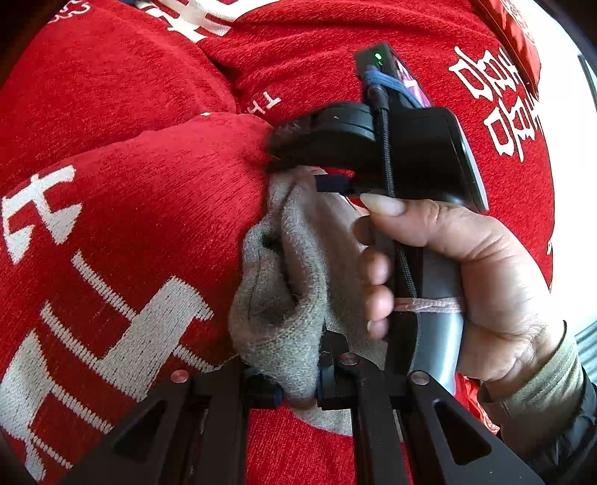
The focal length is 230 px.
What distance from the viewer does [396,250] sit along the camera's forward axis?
0.104 metres

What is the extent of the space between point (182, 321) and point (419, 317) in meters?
0.101

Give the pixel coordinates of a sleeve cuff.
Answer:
(552, 381)

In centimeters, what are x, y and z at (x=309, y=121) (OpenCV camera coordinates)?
(0.5, -7.5, 11.5)

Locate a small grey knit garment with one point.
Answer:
[299,261]

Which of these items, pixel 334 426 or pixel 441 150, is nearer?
pixel 441 150

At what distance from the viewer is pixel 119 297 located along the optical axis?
6.7 cm

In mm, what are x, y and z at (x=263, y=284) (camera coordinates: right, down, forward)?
(-17, 14, 106)

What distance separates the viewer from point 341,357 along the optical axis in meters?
0.084

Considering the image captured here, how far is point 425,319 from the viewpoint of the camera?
86mm

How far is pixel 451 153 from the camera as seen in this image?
71 mm

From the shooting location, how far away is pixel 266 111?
304mm

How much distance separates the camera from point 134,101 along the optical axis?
4.84 inches

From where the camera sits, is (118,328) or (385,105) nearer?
(118,328)

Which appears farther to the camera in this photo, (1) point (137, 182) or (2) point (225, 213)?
(2) point (225, 213)

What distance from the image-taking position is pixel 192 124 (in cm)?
18.1

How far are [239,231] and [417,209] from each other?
9.9cm

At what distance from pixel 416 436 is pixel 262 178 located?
200 millimetres

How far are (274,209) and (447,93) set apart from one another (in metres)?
0.343
